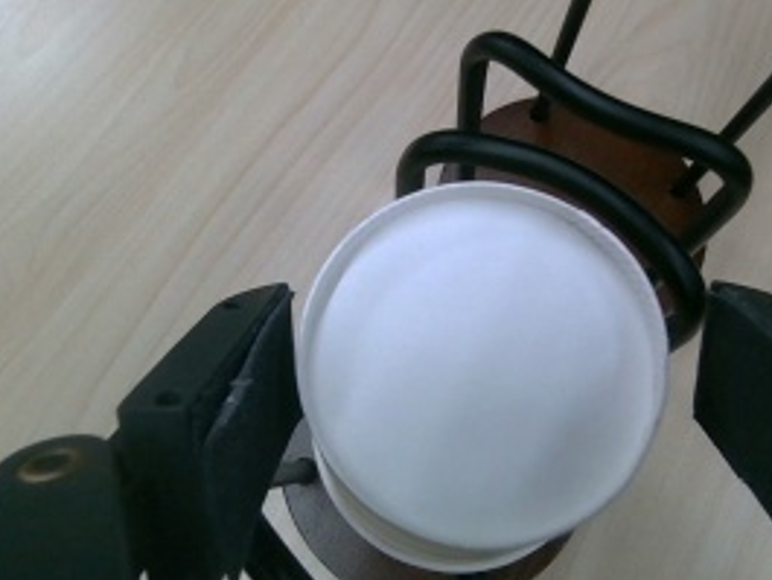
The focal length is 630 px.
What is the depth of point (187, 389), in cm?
6.8
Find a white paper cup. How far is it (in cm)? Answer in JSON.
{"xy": [482, 365], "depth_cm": 8.1}
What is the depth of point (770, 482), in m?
0.081
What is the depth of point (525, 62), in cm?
12.9
